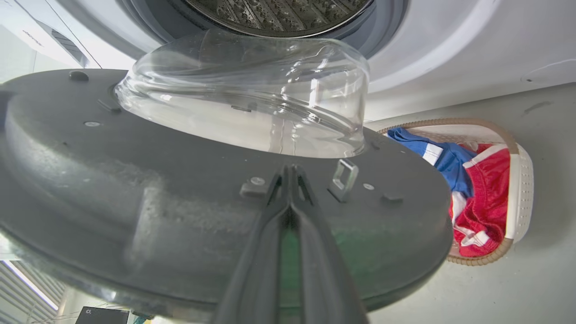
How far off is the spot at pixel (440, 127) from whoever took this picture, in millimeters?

422

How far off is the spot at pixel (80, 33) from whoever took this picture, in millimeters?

303

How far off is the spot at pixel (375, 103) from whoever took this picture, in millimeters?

502

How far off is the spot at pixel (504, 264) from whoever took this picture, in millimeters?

410

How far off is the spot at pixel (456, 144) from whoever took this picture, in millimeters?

446

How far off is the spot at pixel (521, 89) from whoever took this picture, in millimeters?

377

